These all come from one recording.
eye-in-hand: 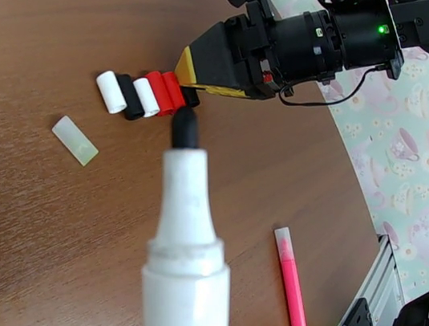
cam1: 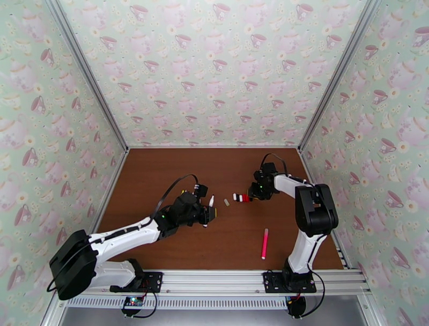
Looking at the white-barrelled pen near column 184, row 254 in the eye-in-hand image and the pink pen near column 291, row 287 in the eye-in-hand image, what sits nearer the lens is the white-barrelled pen.
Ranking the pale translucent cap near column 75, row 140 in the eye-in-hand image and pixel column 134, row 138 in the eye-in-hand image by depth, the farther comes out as pixel column 134, row 138 in the eye-in-hand image.
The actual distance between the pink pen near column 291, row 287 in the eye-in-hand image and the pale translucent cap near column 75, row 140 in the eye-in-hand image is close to 24.9cm.
